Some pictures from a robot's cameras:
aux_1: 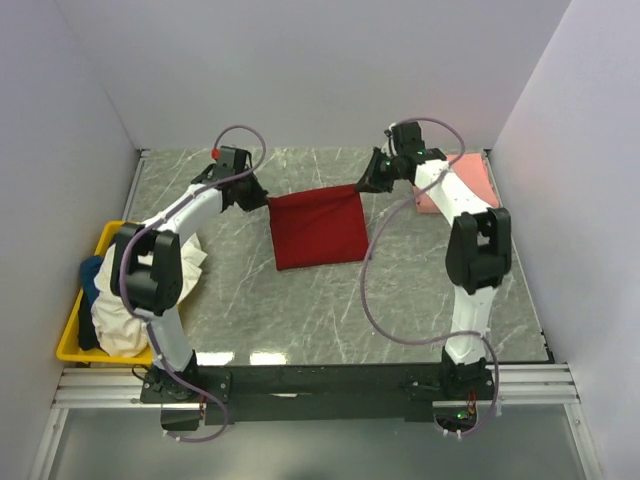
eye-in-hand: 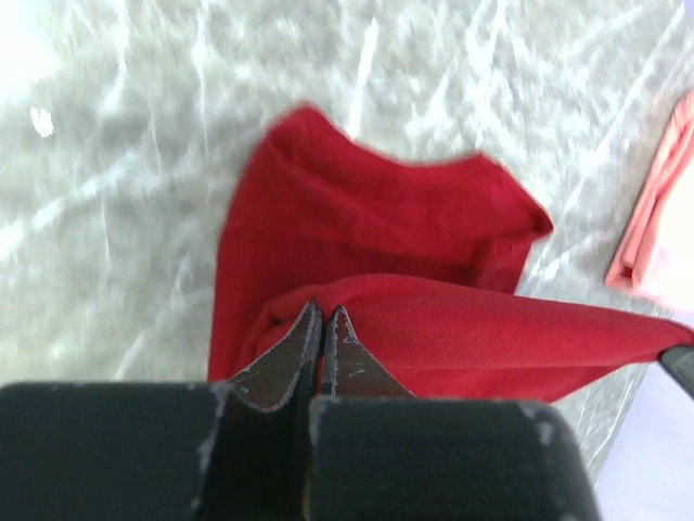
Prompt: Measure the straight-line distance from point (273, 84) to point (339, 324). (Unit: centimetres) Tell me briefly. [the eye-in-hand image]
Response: roughly 15.1 cm

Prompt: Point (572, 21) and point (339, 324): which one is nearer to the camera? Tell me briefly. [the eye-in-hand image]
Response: It's point (339, 324).

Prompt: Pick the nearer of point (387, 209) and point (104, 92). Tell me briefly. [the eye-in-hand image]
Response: point (104, 92)

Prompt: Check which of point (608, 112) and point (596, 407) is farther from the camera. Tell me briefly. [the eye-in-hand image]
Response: Point (596, 407), it's more distant.

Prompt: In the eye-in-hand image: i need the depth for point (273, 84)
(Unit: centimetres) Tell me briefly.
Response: Maybe 21.8 cm.

